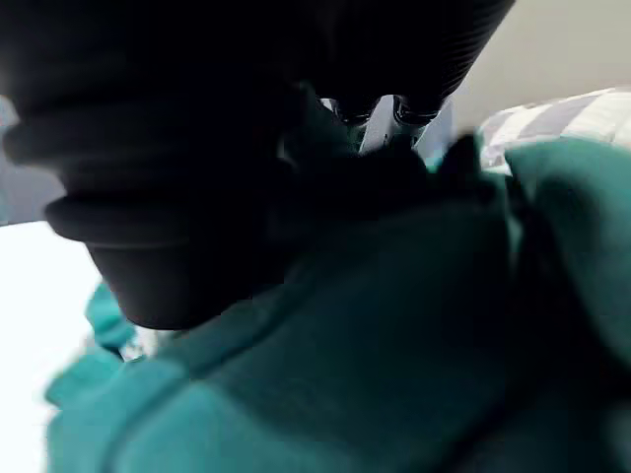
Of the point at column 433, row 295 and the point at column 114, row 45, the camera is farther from the point at column 433, row 295.
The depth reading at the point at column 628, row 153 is 5.4 centimetres.
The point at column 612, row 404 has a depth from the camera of 4.5 centimetres.
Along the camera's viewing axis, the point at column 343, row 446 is 4.8 centimetres out.
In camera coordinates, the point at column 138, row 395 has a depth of 5.6 centimetres.
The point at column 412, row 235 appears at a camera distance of 6.2 centimetres.
